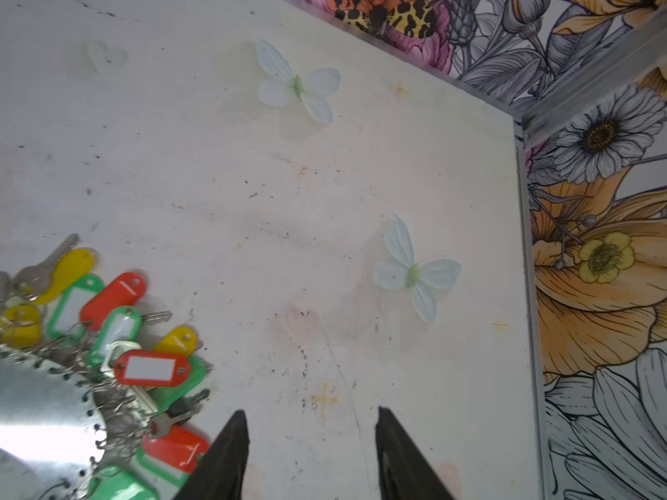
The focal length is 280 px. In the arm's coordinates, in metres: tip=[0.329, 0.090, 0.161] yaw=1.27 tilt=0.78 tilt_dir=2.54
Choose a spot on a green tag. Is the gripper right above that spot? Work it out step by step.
Green tag: at (165, 394)
Where the gripper would land: (257, 378)
Error right in the image ≈ -0.069 m
Error up in the image ≈ -0.008 m
Image right, in the arm's axes = (cos(yaw), sin(yaw)) = (cos(1.27), sin(1.27)) = (0.296, 0.955)
Image up, in the arm's axes = (-sin(yaw), cos(yaw)) = (-0.955, 0.296)
Move = error right × image right + error up × image up = -0.069 × (0.296, 0.955) + (-0.008) × (-0.955, 0.296) = (-0.013, -0.068) m
New position = tip + move = (0.329, 0.090) + (-0.013, -0.068) = (0.316, 0.022) m
Distance to move = √((-0.013)² + (-0.068)²) = 0.069 m
Lined up (within 0.02 m)? 0.069 ≥ 0.02, so no
